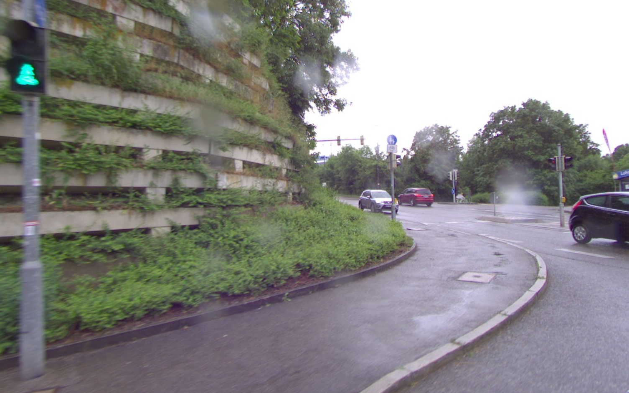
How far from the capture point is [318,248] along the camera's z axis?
725cm

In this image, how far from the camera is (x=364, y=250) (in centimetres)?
780

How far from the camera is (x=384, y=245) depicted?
28.0 ft

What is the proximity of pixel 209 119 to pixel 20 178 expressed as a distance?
9.67ft

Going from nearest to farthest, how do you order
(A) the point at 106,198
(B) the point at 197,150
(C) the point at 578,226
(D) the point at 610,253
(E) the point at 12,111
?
(E) the point at 12,111 → (A) the point at 106,198 → (B) the point at 197,150 → (D) the point at 610,253 → (C) the point at 578,226

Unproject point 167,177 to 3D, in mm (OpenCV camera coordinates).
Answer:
(-2298, -284, 6439)

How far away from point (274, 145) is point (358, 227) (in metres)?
2.84

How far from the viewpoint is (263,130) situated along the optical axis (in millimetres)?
9659

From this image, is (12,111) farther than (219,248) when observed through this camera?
No

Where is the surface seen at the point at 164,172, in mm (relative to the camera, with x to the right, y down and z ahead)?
(-2331, -366, 6412)

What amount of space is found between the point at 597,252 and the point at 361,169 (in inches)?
2212

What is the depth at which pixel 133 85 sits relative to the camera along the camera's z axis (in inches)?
247

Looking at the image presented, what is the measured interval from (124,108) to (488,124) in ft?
182

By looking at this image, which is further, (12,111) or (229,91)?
(229,91)

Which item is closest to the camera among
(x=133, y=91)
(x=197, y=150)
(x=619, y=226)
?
(x=133, y=91)

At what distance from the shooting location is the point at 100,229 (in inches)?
225

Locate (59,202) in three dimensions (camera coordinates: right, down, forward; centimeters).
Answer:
(-332, 7, 535)

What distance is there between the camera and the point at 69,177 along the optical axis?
5397 mm

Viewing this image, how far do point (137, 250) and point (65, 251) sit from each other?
90 cm

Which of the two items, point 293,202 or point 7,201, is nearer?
point 7,201

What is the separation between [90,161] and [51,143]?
1.94ft

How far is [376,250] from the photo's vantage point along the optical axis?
8.13 meters

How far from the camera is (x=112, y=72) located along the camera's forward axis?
20.1ft
